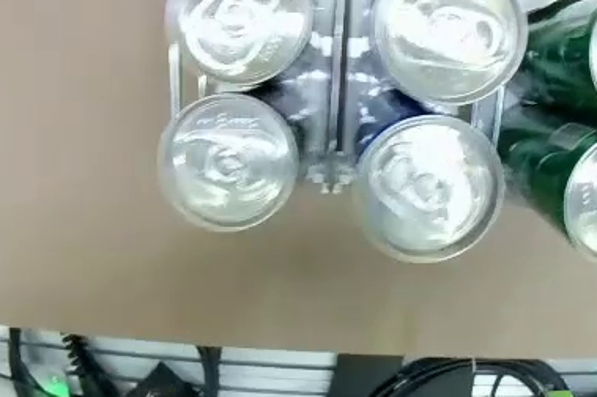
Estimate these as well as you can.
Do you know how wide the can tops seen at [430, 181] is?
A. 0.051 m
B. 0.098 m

A. 0.051 m

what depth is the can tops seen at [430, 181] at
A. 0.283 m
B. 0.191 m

B. 0.191 m

